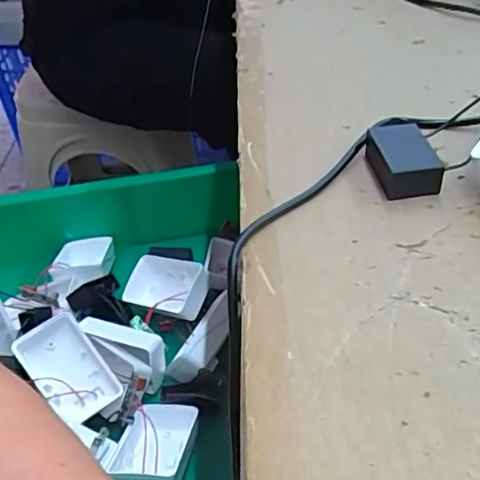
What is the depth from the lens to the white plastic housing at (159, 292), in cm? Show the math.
Edges: (131, 273), (206, 296)
Actual size parallel to the image plane: about 8.1 cm
Apparent size = sqrt((206 - 131)^2 + (296 - 273)^2) = 78 px
Focal length: about 580 px
Depth = focal length * actual size / apparent size = 580 * 8.1 / 78 = 60.2 cm
